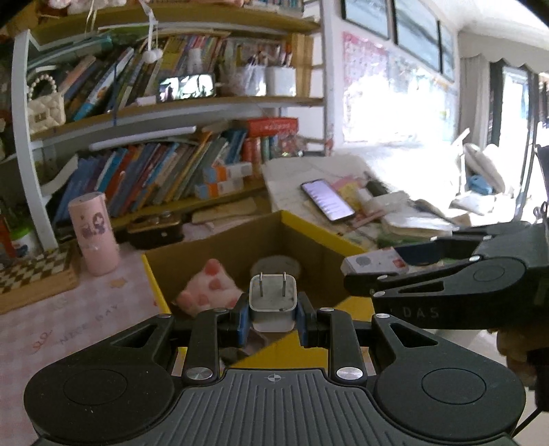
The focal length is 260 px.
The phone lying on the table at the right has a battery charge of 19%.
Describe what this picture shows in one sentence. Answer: Black robot grippers reach over a table with an open yellow-edged box containing a pink plush-like object, in front of shelves full of books.
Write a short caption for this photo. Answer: Robot grippers at an open box
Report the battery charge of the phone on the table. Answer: 19%
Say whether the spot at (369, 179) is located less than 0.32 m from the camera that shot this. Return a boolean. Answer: False
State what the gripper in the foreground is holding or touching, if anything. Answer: It has a clear, ribbed object between its black fingertips.
